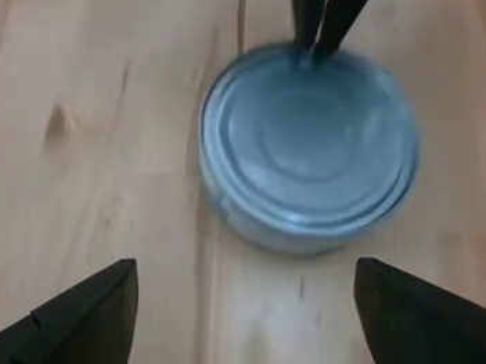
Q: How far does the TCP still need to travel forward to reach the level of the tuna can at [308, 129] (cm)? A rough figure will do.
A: 8
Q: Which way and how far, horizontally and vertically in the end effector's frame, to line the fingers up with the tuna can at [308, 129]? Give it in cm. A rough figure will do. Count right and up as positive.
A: +3, +2
